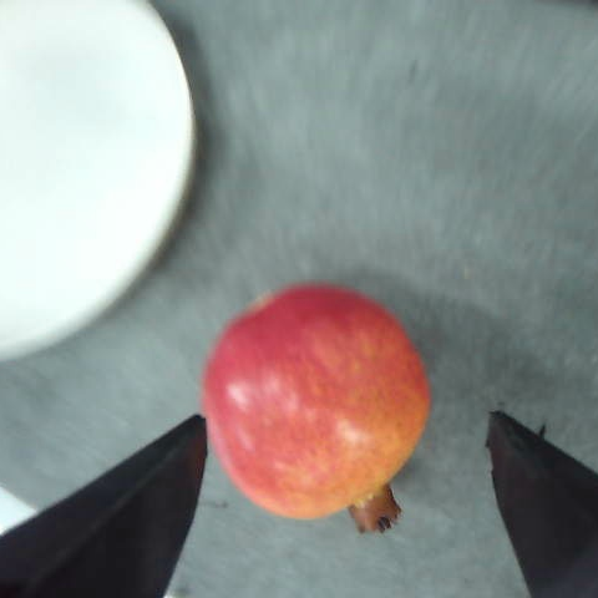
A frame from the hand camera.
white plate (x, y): 49,163
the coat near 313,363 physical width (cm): no coat in this image
